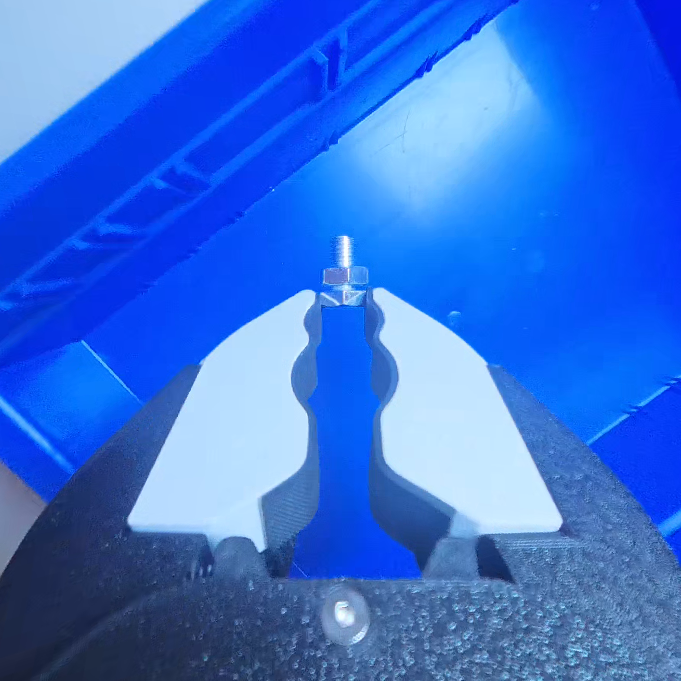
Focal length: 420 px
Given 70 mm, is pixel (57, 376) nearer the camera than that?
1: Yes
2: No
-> 2
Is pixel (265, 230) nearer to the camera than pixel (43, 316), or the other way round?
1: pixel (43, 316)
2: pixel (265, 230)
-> 1
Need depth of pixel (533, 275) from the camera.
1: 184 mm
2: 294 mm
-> 1
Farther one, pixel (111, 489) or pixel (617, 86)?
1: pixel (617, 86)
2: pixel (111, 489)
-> 1
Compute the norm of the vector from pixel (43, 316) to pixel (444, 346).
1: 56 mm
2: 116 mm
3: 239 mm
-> 2
